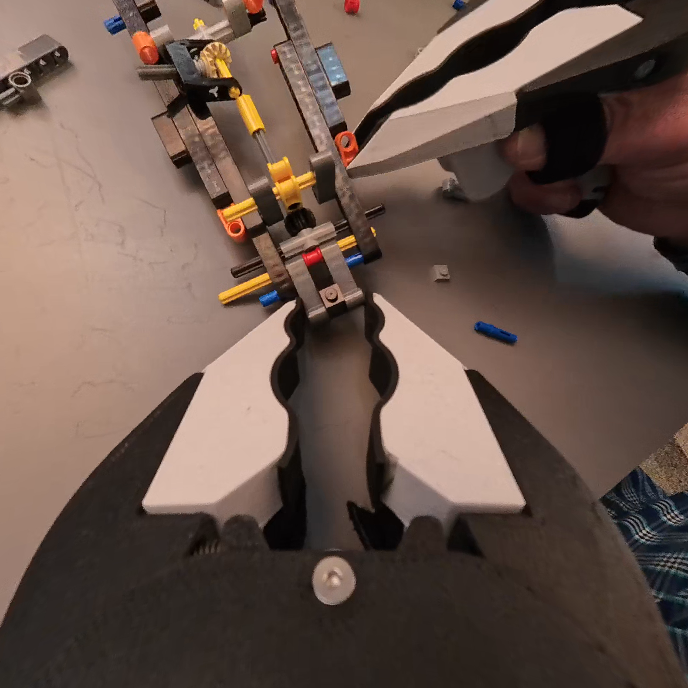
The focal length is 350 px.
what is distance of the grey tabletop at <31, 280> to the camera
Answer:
roughly 0.128 m
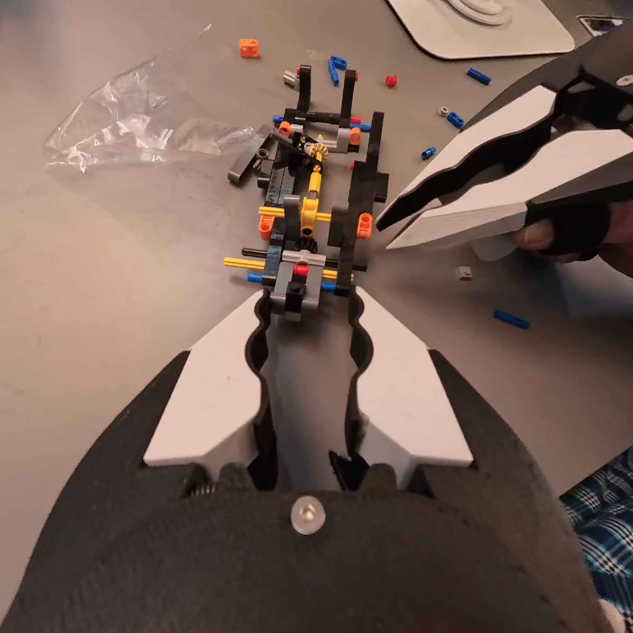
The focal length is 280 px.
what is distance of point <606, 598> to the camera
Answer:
roughly 0.118 m
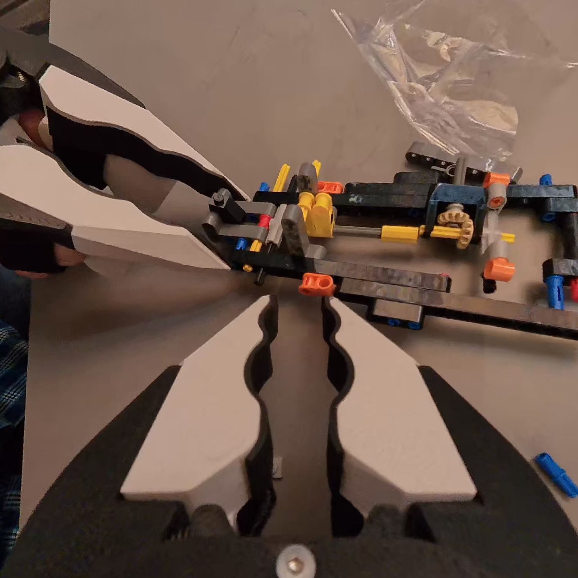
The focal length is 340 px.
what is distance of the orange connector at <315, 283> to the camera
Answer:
roughly 0.153 m
